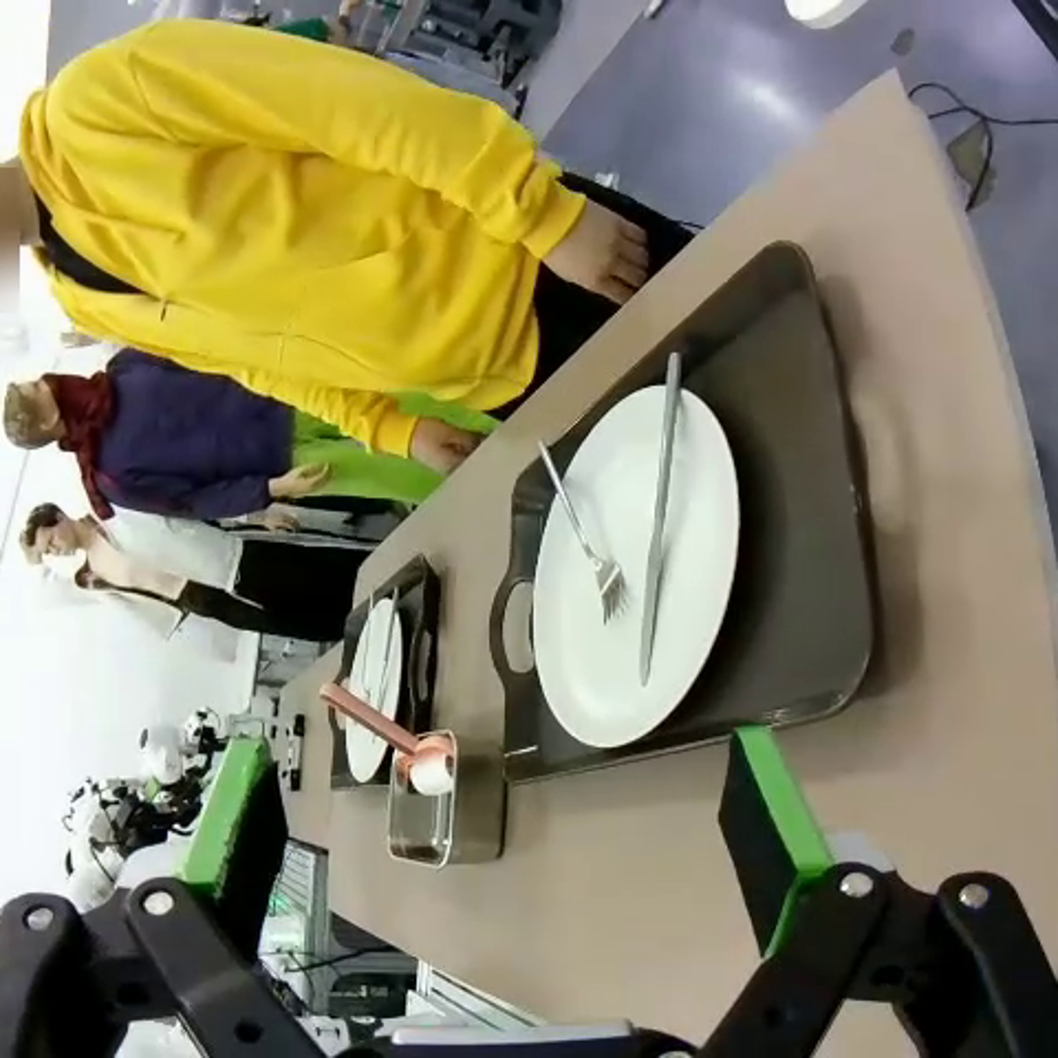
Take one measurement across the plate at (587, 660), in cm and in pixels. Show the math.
Physical size ≈ 21.1 cm
Opposite edges: (596, 747), (658, 458)
Size in the image = √((658 - 596)² + (747 - 458)²) = 296 px
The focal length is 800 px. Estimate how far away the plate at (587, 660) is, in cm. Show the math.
Depth = focal length × physical size / size in the image = 800 × 21.1 / 296 = 57.0 cm
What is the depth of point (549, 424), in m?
0.78
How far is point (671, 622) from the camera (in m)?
0.52
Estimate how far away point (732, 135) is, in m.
2.04
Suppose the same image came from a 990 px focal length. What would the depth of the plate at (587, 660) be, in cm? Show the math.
Depth = focal length × physical size / size in the image = 990 × 21.1 / 296 = 70.6 cm
